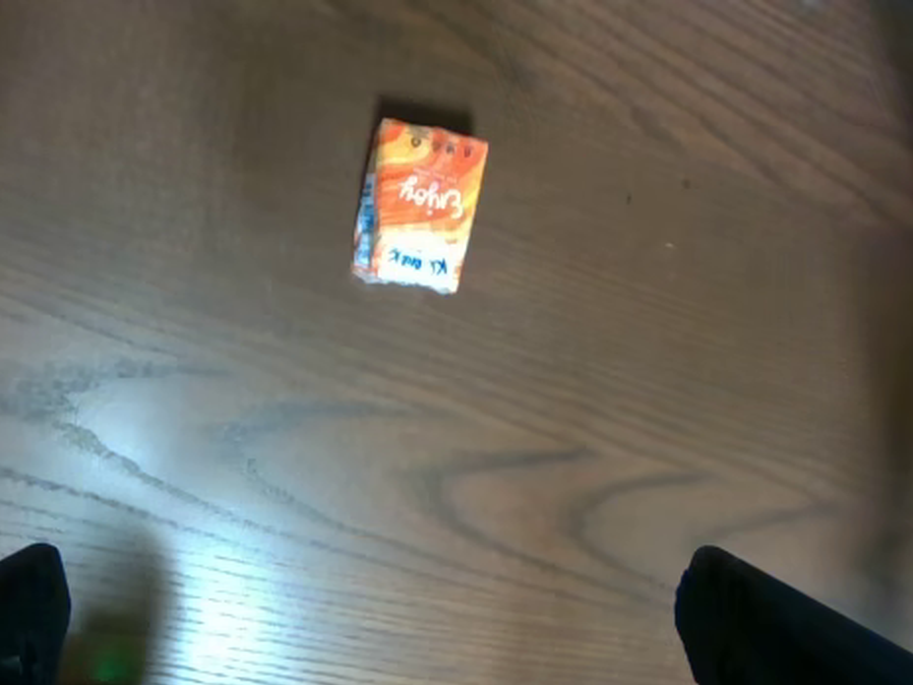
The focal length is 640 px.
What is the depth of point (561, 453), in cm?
37.5
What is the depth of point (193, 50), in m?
0.298
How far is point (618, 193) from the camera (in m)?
0.356
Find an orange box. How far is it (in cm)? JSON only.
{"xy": [426, 170], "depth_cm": 29.7}
